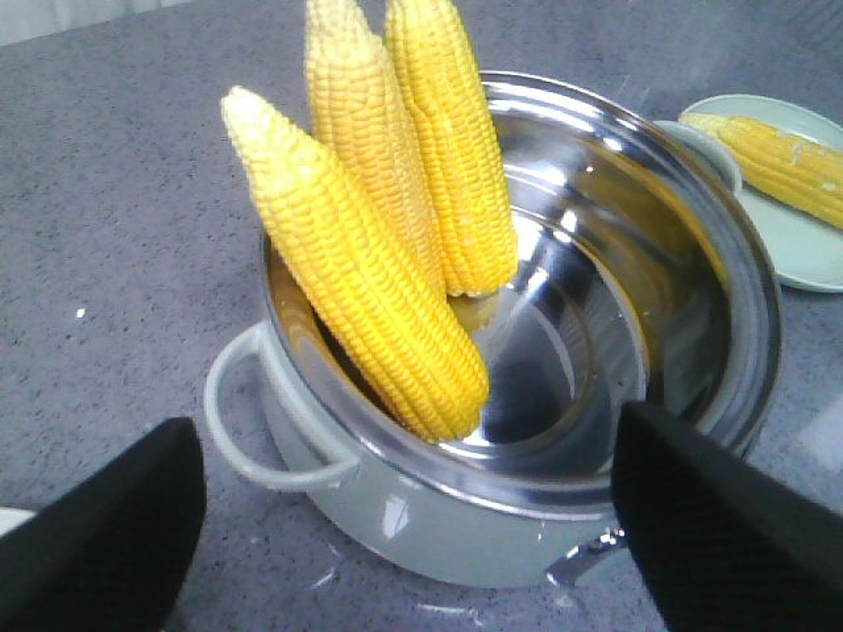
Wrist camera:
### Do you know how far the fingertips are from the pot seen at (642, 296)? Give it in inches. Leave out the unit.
11.0

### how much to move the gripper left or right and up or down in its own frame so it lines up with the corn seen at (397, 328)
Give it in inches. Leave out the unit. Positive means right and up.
-0.1, -1.7

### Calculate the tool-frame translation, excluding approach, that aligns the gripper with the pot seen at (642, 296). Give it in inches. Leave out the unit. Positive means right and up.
5.3, -2.7

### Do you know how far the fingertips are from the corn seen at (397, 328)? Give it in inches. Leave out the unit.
6.0

